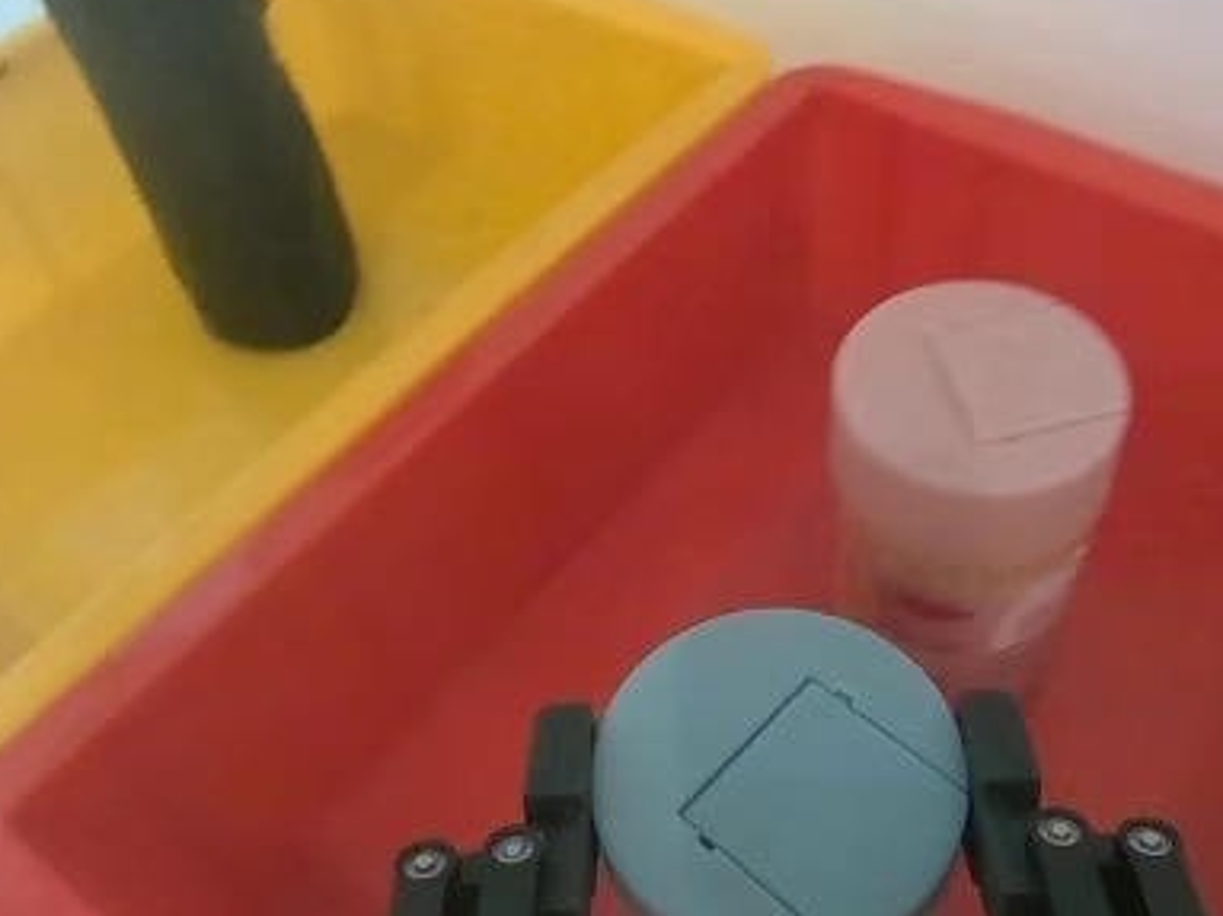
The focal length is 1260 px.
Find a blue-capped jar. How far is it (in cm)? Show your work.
Pixel: (777, 783)
Edges: (595, 804), (965, 804)
Size in the image = 965 − 595 = 370 px
Actual size ≈ 4.5 cm
Distance from the camera = focal length × actual size / size in the image = 1260 × 4.5 / 370 = 15.3 cm
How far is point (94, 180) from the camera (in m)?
0.38
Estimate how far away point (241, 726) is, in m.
0.24
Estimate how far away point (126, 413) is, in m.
0.36
